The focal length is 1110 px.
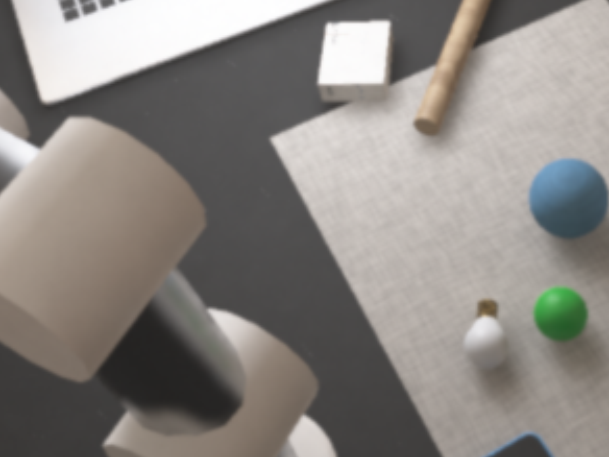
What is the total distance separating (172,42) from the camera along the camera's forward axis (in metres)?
1.117

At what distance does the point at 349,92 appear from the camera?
1.037 metres

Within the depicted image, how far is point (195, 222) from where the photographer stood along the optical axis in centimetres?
60.1

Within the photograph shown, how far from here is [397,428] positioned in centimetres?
85.5

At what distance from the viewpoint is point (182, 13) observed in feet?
3.733

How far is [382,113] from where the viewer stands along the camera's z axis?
103.2 cm

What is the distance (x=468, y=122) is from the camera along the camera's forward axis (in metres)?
1.008
